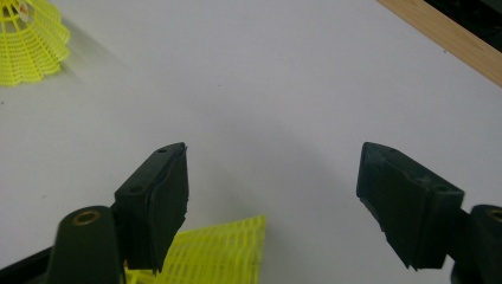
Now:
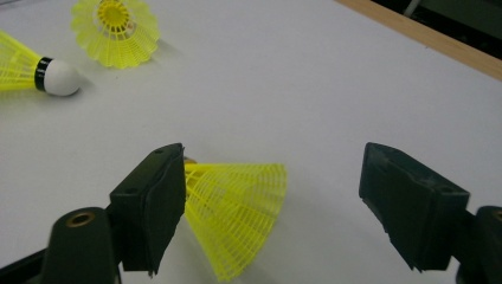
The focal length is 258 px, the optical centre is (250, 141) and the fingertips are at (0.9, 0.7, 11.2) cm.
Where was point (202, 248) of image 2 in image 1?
out of view
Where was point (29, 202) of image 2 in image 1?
out of view
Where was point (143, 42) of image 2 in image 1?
[48, 39]
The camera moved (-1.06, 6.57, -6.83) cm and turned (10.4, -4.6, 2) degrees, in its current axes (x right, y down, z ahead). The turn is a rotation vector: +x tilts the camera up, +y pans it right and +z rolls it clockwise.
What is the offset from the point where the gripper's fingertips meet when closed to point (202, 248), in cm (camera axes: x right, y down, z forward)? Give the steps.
Same point in image 1: out of view, so can't triangulate
Depth ≈ 15.1 cm
Right of the camera = (x - centre x) * depth / focal length = (202 - 250) * 15.1 / 258 = -2.8 cm
Down from the camera = (y - centre y) * depth / focal length = (248 - 141) * 15.1 / 258 = 6.3 cm
Offset = (right, down, depth) - fingertips = (-2.8, 6.3, 15.1) - (0.9, 0.7, 11.2) = (-3.7, 5.6, 3.9) cm
Would closing now pinch that exact spot? no
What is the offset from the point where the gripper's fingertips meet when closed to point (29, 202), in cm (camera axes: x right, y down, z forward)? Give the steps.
Same point in image 1: out of view, so can't triangulate
Depth ≈ 15.5 cm
Right of the camera = (x - centre x) * depth / focal length = (29 - 250) * 15.5 / 258 = -13.3 cm
Down from the camera = (y - centre y) * depth / focal length = (202 - 141) * 15.5 / 258 = 3.7 cm
Offset = (right, down, depth) - fingertips = (-13.3, 3.7, 15.5) - (0.9, 0.7, 11.2) = (-14.2, 3.0, 4.3) cm
Would closing now pinch that exact spot? no
